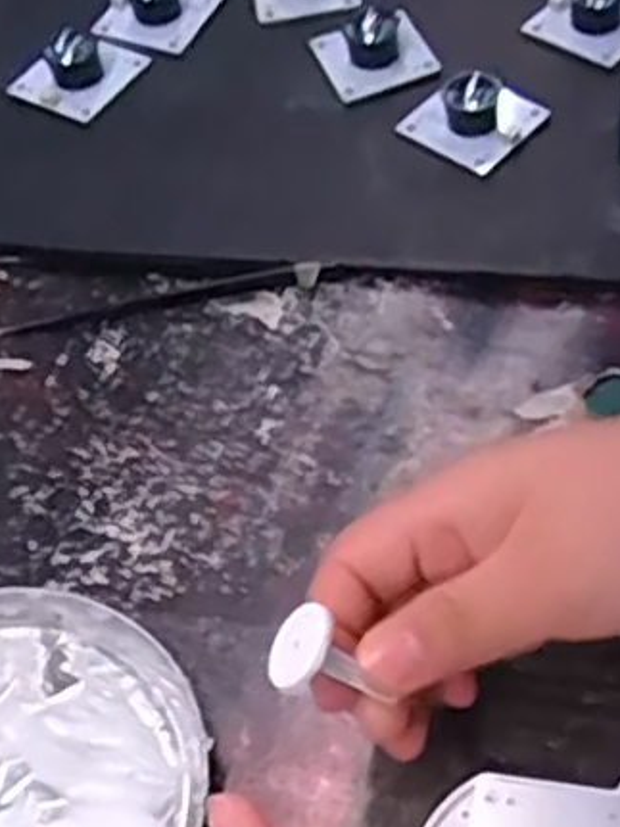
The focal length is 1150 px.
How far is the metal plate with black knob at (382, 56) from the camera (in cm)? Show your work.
Opposite edges: (330, 86), (421, 34)
True span ≈ 4.2 cm
Span in the image = √((421 - 330)² + (86 - 34)²) = 105 px
Distance from the camera = focal length · true span / span in the image = 1150 · 4.2 / 105 = 46.0 cm
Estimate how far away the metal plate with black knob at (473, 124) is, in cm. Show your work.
Opposite edges: (396, 132), (550, 114)
True span ≈ 5.9 cm
Span in the image = √((550 - 396)² + (132 - 114)²) = 155 px
Distance from the camera = focal length · true span / span in the image = 1150 · 5.9 / 155 = 43.8 cm
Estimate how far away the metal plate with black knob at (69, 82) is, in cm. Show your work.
Opposite edges: (6, 92), (150, 62)
True span ≈ 6.0 cm
Span in the image = √((150 - 6)² + (92 - 62)²) = 147 px
Distance from the camera = focal length · true span / span in the image = 1150 · 6.0 / 147 = 46.9 cm
